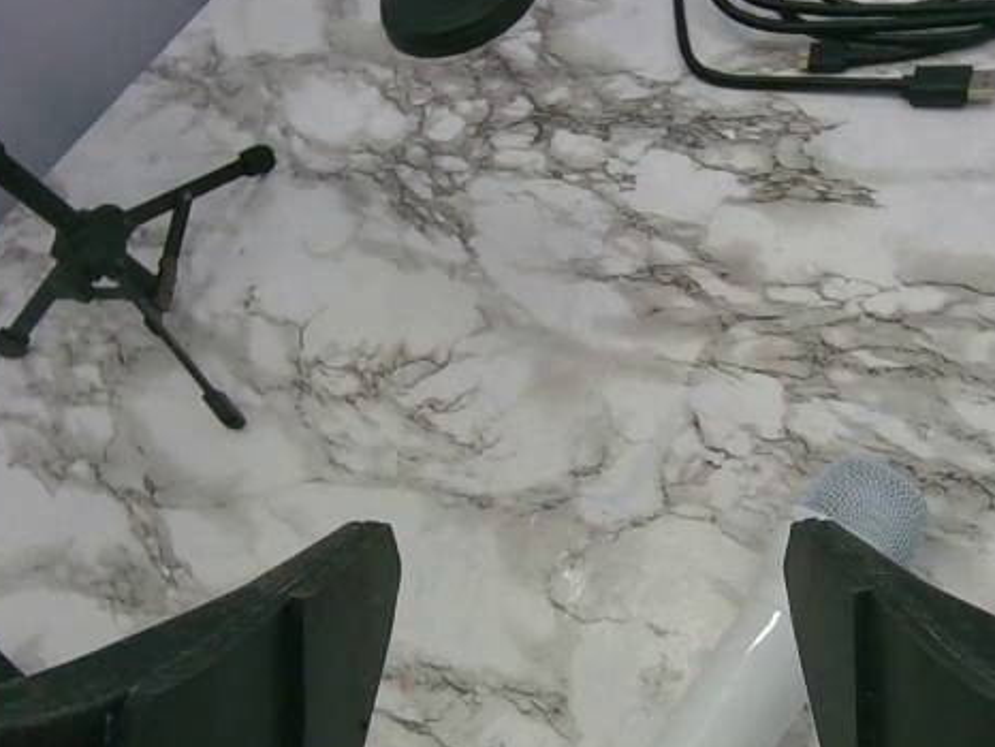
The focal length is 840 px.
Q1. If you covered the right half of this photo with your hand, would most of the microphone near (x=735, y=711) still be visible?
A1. no

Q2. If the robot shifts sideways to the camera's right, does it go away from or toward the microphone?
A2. toward

